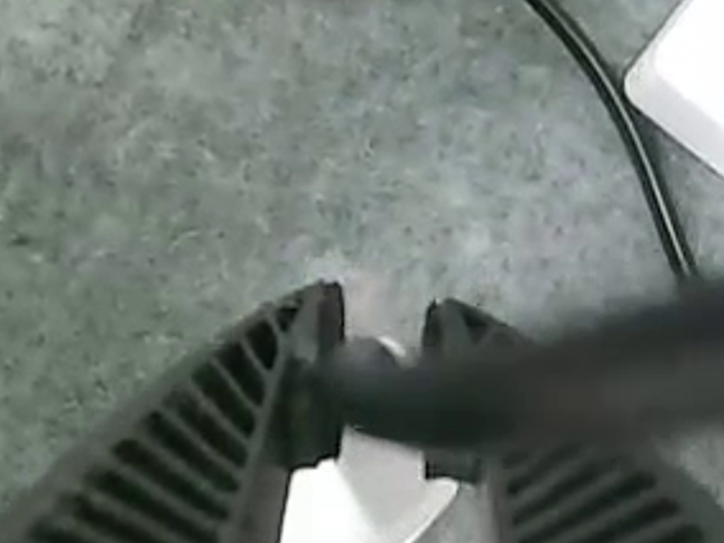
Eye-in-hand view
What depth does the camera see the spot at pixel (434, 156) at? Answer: Approx. 18.8 centimetres
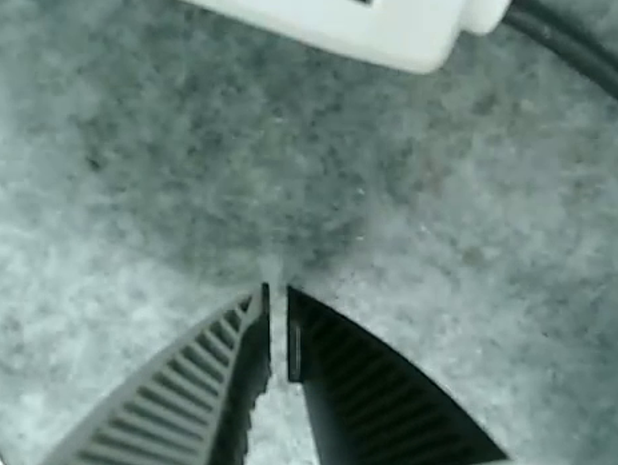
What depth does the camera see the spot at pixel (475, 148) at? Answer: Approx. 12.6 centimetres
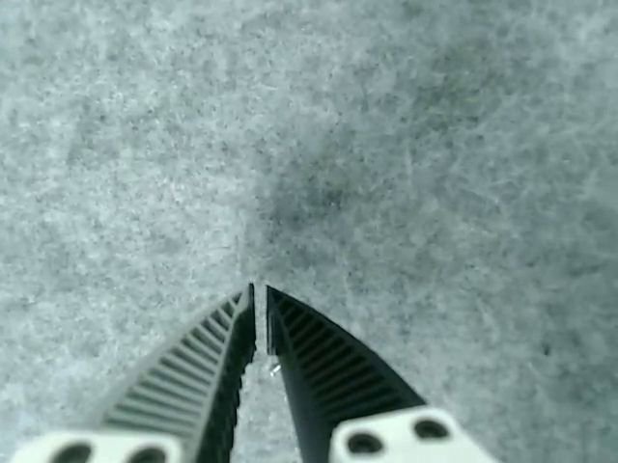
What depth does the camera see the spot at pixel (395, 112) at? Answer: Approx. 12.3 centimetres
